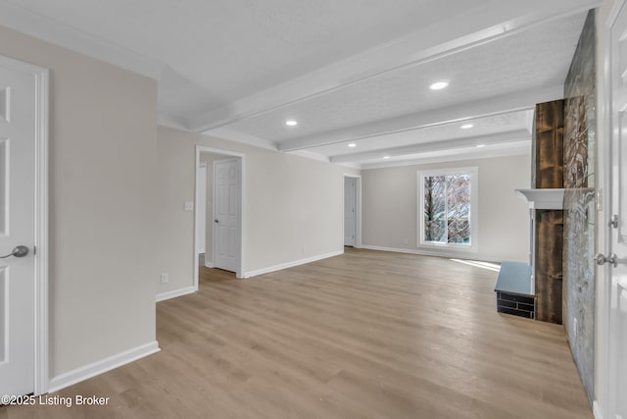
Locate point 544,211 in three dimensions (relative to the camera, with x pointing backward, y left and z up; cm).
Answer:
(-292, -235, -2)

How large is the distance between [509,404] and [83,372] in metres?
2.81

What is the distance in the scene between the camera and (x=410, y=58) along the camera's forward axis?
2006 mm

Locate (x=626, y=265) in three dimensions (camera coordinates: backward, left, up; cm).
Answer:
(-120, -131, -23)

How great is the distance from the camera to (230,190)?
502cm

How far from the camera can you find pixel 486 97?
308 centimetres

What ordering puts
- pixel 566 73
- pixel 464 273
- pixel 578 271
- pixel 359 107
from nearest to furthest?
1. pixel 578 271
2. pixel 566 73
3. pixel 359 107
4. pixel 464 273

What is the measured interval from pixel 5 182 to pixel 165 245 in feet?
7.04

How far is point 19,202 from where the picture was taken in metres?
1.75

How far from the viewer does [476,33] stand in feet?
5.72

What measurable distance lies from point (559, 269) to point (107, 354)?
4.07m

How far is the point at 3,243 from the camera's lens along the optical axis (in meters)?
1.70

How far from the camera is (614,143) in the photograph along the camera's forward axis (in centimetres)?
136

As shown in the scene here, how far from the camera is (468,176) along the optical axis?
6.42 meters

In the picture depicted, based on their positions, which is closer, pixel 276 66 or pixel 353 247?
pixel 276 66

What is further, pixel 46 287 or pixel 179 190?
pixel 179 190

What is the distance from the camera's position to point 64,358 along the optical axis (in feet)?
6.33

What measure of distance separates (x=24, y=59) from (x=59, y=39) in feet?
0.84

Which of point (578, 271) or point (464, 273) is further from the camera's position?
point (464, 273)

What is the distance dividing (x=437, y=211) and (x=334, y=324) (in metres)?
4.96

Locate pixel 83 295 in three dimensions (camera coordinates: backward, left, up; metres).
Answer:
(-2.01, 1.61, -0.61)

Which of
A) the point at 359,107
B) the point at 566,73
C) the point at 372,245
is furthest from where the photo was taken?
the point at 372,245

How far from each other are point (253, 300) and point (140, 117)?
2.40m
